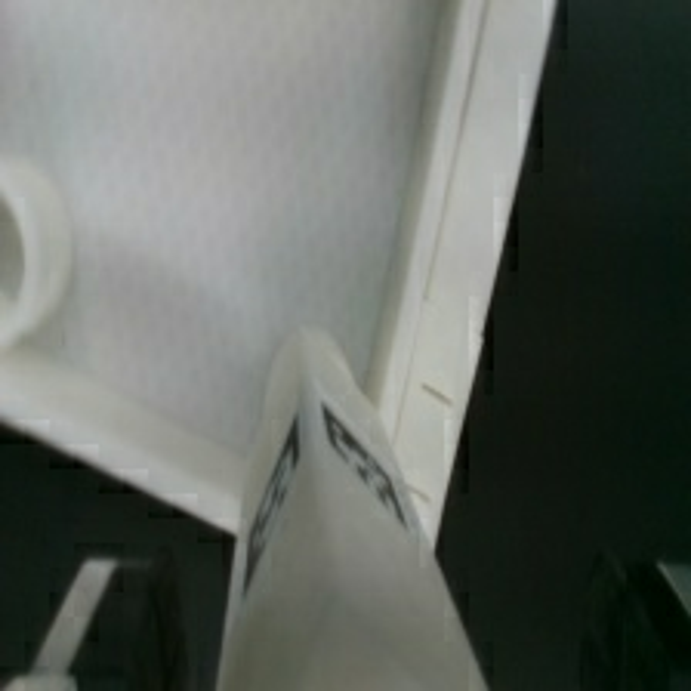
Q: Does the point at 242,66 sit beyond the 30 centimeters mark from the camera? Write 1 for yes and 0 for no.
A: 0
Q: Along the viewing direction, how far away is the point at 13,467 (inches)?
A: 6.8
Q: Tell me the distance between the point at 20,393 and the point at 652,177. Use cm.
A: 22.8
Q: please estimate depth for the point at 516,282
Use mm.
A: 191
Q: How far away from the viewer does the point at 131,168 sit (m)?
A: 0.165
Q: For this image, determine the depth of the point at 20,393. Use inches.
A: 5.7
